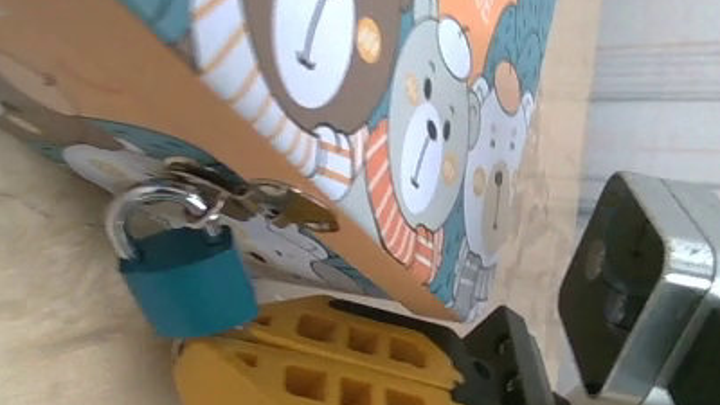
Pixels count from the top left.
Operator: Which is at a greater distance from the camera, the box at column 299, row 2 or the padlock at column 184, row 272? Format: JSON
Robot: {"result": "padlock"}
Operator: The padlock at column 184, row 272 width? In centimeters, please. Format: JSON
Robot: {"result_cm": 2.4}
